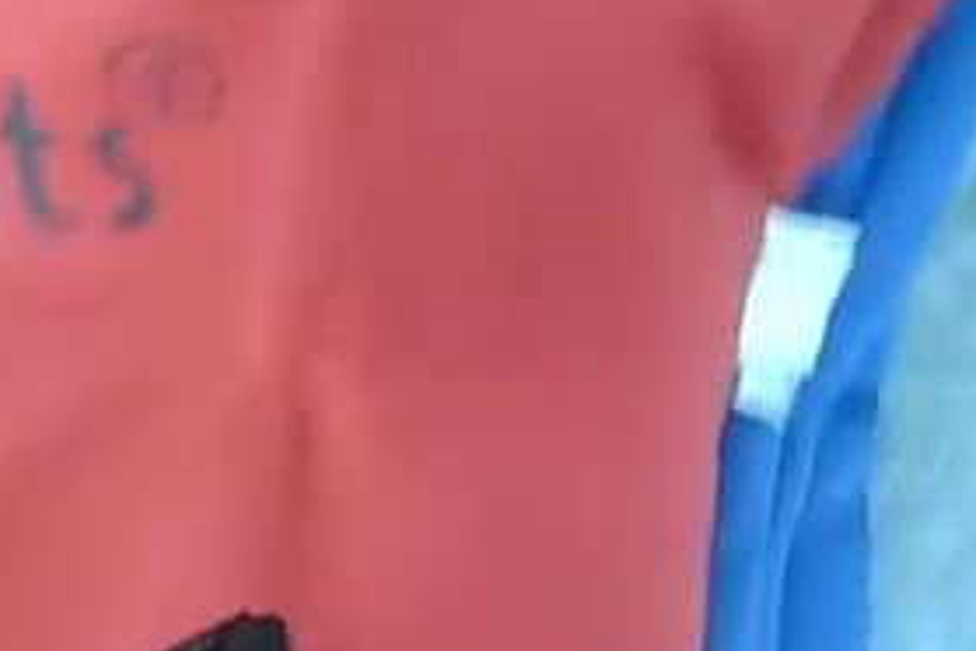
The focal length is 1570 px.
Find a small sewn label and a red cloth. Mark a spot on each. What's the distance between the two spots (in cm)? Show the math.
Small sewn label: at (806, 260), depth ≈ 17.0 cm
Red cloth: at (176, 68), depth ≈ 16.5 cm
Gap across the image ≈ 7.0 cm
Depth gap = 17.0 − 16.5 = 0.5 cm
Distance = √(gap across the image² + depth gap²) = √(7.0² + 0.5²) = 7.0 cm
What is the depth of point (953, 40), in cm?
16.8
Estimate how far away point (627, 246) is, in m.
0.165
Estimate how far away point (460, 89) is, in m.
0.163
